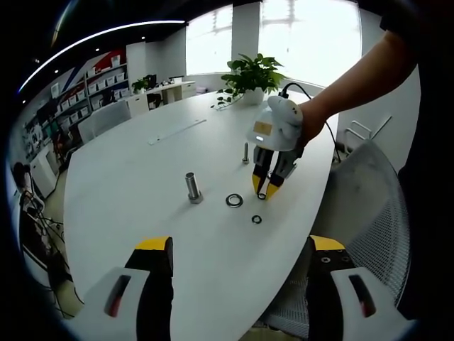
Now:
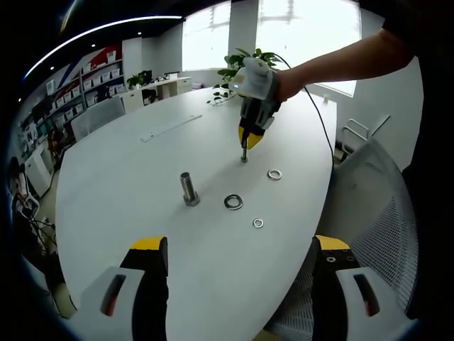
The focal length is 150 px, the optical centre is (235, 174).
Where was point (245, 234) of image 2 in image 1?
[245, 230]
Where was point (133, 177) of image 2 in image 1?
[141, 178]
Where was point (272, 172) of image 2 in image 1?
hidden
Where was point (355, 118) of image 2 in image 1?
[358, 120]
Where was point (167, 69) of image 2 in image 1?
[171, 74]
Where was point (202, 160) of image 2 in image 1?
[206, 162]
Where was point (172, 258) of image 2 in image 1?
[176, 251]
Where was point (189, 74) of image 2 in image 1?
[193, 78]
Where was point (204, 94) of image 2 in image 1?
[208, 99]
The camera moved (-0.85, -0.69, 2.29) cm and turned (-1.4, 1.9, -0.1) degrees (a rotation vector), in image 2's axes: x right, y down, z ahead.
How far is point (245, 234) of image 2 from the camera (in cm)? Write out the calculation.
Match in image 1: (245, 230)
Lens distortion: small
Without the rotation = (245, 230) rotated by (1.4, -1.9, 0.1) degrees = (240, 226)
Shift in y = 226 - 234 = -8 px, too small to triangulate
Estimated depth: about 23.2 cm
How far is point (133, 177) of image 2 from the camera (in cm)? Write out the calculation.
Match in image 1: (141, 178)
Lens distortion: too large to triangulate
Estimated depth: about 32.2 cm
